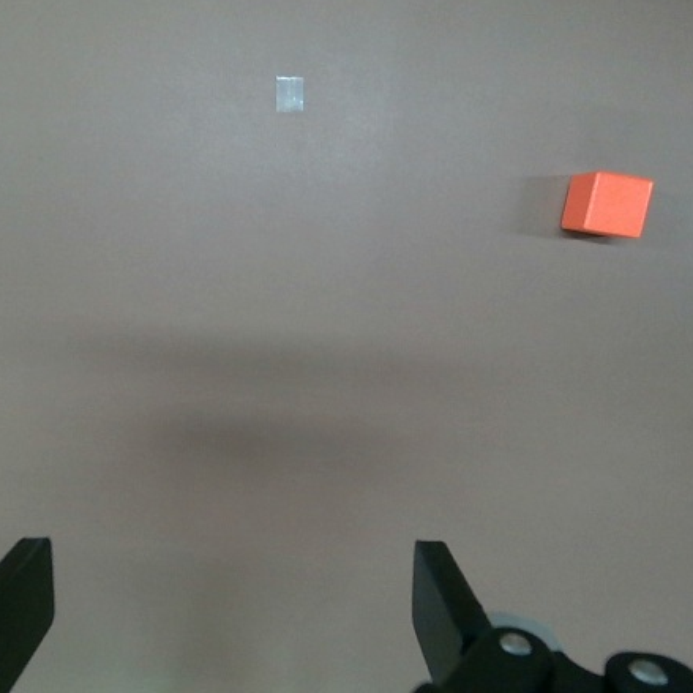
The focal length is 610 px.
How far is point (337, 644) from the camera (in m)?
0.632
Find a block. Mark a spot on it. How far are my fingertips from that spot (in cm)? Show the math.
Where the fingertips would meet: at (236, 552), depth ≈ 16.4 cm
Block: at (608, 202), depth ≈ 50.9 cm
Ahead = object depth − fingertip depth = 50.9 − 16.4 = 34.5 cm
Right of the fingertips ≈ 29.0 cm
Down from the fingertips ≈ -16.1 cm
Distance = √(ahead² + right² + down²) = √(34.5² + 29.0² + (-16.1)²) = 47.9 cm
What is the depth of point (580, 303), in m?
0.569
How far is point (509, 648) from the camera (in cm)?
10.3
